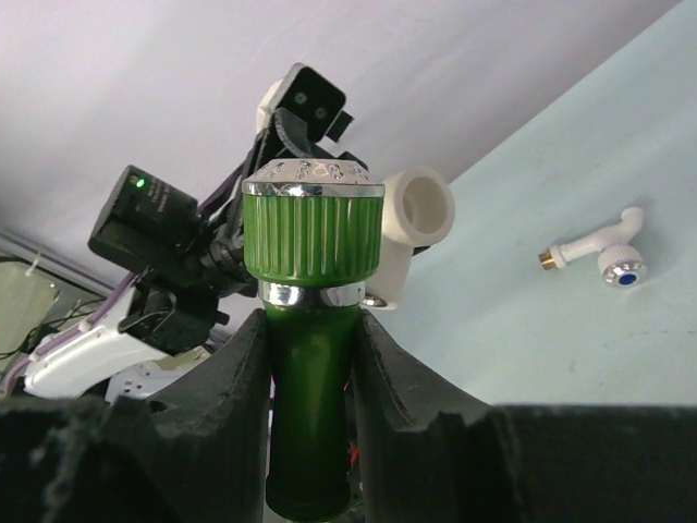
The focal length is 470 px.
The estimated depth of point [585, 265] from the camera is 53 cm.
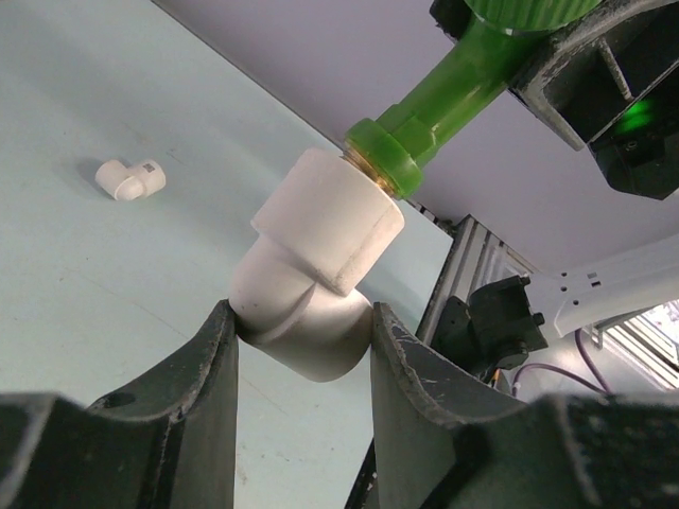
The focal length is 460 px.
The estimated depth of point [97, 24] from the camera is 64 cm.
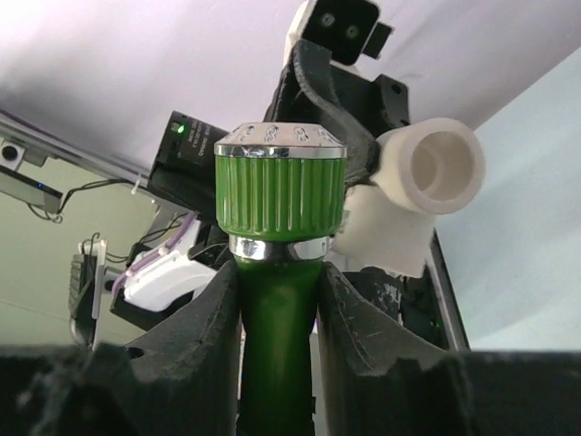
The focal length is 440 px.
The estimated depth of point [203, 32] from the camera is 59 cm.
